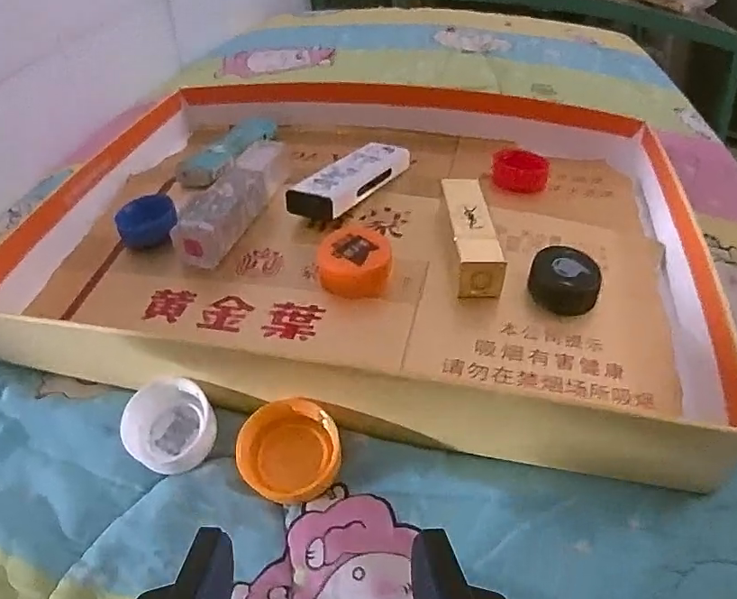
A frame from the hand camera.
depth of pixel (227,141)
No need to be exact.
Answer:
From the viewpoint of this photo, pixel (227,141) is 31 centimetres away.
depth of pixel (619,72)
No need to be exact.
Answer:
From the viewpoint of this photo, pixel (619,72) is 49 centimetres away.
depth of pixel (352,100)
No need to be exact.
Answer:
From the viewpoint of this photo, pixel (352,100) is 33 centimetres away.
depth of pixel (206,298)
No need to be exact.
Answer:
From the viewpoint of this photo, pixel (206,298) is 22 centimetres away.
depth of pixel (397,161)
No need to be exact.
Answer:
From the viewpoint of this photo, pixel (397,161) is 28 centimetres away.
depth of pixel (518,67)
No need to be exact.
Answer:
From the viewpoint of this photo, pixel (518,67) is 47 centimetres away.
